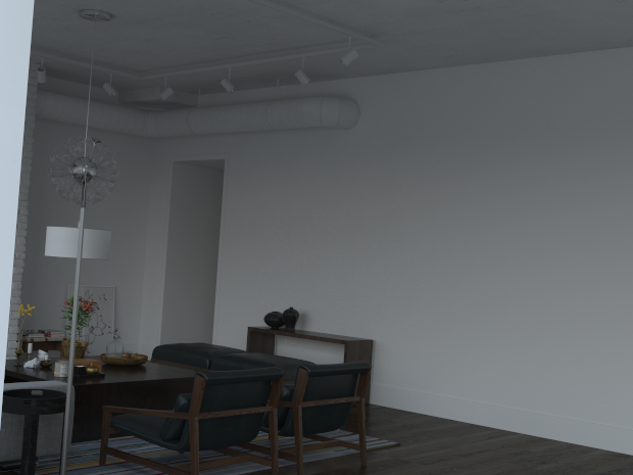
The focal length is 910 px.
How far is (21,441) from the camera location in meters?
5.14

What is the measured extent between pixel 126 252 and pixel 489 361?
5.05m

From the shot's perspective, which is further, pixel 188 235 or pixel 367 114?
pixel 188 235

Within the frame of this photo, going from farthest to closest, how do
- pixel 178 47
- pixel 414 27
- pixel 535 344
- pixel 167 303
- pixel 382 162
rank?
pixel 167 303, pixel 382 162, pixel 178 47, pixel 535 344, pixel 414 27

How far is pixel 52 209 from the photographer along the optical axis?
10.3 meters

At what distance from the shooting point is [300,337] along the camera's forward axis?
350 inches

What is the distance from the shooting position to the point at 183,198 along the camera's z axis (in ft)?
36.8

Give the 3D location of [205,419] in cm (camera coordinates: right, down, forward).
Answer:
(-63, 103, 518)

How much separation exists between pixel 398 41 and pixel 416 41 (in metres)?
0.15

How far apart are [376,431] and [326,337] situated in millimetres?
1507

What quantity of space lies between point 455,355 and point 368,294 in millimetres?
1160

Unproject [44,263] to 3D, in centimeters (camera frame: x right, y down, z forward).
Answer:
(-307, 29, 1028)

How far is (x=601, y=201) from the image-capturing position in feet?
24.0

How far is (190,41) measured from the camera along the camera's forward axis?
805cm

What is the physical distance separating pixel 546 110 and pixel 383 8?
193cm

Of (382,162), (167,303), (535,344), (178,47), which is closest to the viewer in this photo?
(535,344)

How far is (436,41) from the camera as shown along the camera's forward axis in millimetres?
7471

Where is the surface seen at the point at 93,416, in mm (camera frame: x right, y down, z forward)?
(-1540, 1233, 6300)

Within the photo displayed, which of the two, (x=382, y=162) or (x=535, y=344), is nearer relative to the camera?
(x=535, y=344)

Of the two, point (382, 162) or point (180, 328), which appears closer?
point (382, 162)

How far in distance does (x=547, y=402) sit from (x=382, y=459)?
1902mm

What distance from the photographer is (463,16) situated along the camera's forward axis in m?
6.69

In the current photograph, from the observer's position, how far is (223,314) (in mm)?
10293
